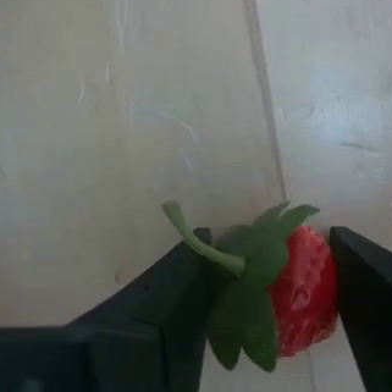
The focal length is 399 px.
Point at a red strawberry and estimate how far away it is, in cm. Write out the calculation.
Location: (296, 300)
Opposite edges: (299, 227), (308, 345)
Size in the image = √((308 − 299)² + (345 − 227)²) = 118 px
Real size ≈ 2.8 cm
Depth = focal length × real size ÷ size in the image = 399 × 2.8 ÷ 118 = 9.5 cm
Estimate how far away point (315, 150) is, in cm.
11.3
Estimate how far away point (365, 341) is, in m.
0.083
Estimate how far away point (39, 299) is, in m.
0.111
